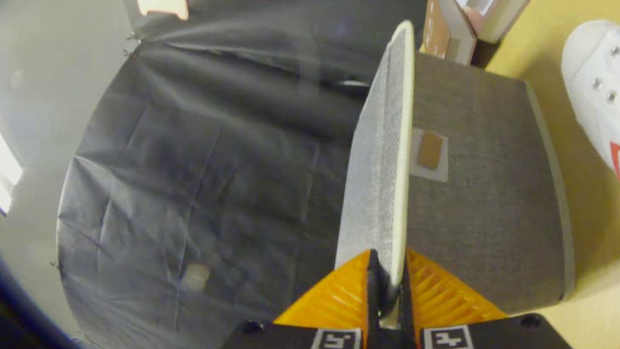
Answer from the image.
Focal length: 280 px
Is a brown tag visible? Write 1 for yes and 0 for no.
1
